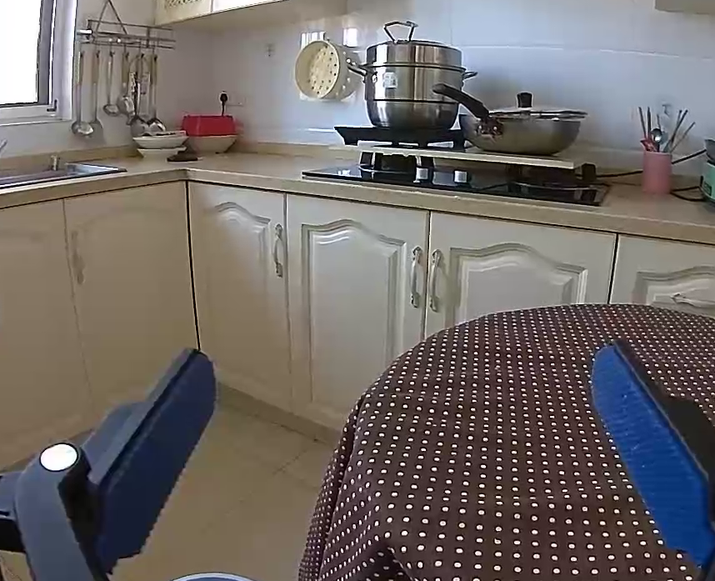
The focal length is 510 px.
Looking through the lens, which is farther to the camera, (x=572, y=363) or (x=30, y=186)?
(x=30, y=186)

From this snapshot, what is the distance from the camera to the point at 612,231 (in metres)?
0.907

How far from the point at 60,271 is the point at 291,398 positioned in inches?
29.92

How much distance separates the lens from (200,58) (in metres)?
2.067

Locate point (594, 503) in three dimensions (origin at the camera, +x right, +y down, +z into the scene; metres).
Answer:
(0.160, 0.156, 0.313)

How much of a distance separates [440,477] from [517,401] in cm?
13.5

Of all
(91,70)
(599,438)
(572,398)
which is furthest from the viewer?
(91,70)

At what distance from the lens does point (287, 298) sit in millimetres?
1421

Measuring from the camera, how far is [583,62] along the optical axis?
4.311ft

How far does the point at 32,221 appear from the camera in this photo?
110.7 cm

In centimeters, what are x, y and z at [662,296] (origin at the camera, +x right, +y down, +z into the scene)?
(59.5, 3.0, 88.7)

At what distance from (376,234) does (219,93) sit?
136.8cm

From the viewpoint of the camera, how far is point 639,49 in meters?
1.211

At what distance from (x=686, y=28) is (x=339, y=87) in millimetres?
1202

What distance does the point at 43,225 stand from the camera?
1.138 meters

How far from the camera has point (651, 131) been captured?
47.56 inches

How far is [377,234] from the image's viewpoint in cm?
120.2

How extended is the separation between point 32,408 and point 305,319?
82.8cm

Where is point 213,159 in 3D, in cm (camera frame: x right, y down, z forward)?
(-53.4, -46.5, 179.5)

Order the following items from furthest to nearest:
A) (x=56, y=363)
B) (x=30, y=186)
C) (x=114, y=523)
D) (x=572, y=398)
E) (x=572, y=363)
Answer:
(x=56, y=363) → (x=30, y=186) → (x=572, y=363) → (x=572, y=398) → (x=114, y=523)

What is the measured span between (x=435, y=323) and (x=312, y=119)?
1.083 meters

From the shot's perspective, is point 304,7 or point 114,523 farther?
point 304,7
